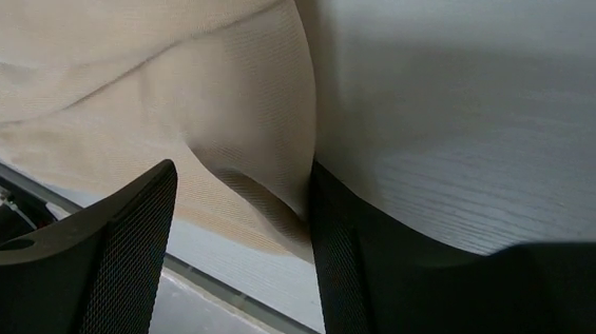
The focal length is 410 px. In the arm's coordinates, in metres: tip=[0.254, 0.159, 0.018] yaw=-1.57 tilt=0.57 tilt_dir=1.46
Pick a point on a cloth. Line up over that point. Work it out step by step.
Cloth: pixel (112, 30)
Going straight down, the gripper lands at: (241, 166)
Offset right in the picture ≈ -0.040 m
Offset up in the picture ≈ 0.048 m
Picture right, in the arm's axes = (cos(yaw), sin(yaw)) = (cos(-1.57), sin(-1.57)) = (0.001, -1.000)
Picture up, in the arm's axes = (-sin(yaw), cos(yaw)) = (1.000, 0.001)
Move = offset right × picture right + offset up × picture up = -0.040 × (0.001, -1.000) + 0.048 × (1.000, 0.001) = (0.048, 0.040) m
Goal = tip + move = (0.254, 0.159) + (0.048, 0.040) = (0.302, 0.199) m
Distance to move = √(0.048² + 0.040²) = 0.062 m
Lined up before moving (within 0.02 m)? 0.062 ≥ 0.02, so no
